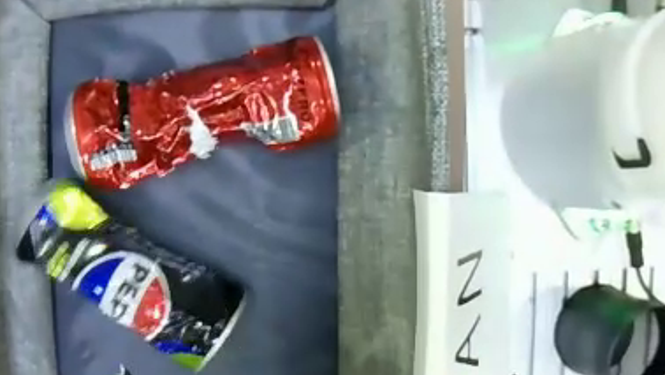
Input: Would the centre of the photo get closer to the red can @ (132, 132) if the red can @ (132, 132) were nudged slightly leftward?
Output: no
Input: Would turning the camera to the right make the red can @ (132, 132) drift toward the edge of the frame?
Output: yes
